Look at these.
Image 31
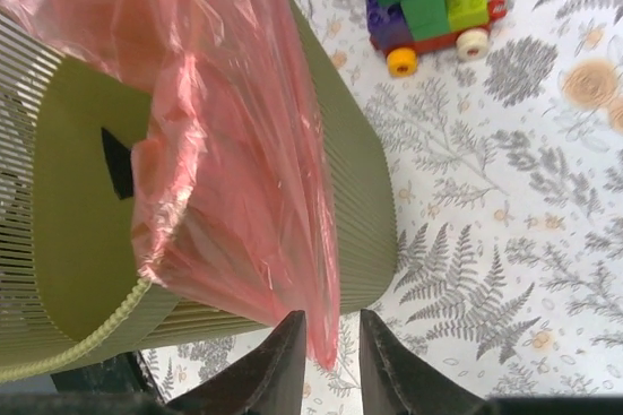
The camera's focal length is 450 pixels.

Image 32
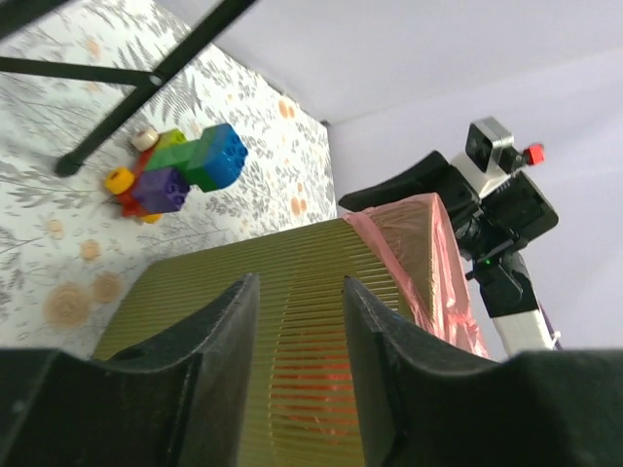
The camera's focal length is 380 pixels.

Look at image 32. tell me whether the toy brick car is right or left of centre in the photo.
Left
